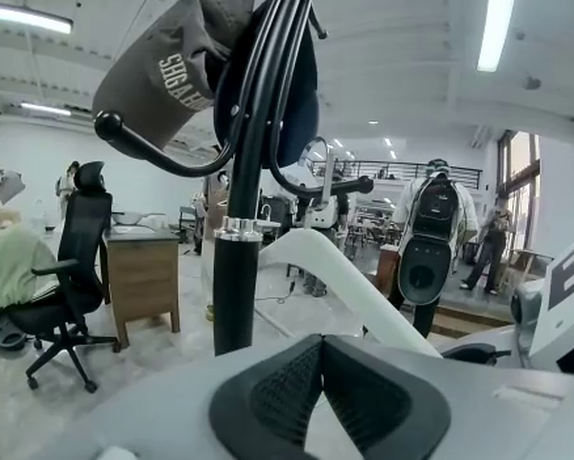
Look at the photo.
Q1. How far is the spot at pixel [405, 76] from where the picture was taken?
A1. 187cm

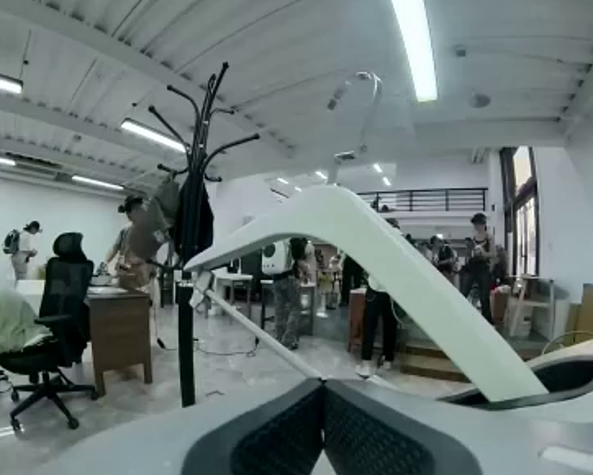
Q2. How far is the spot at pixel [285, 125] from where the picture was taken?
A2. 339cm

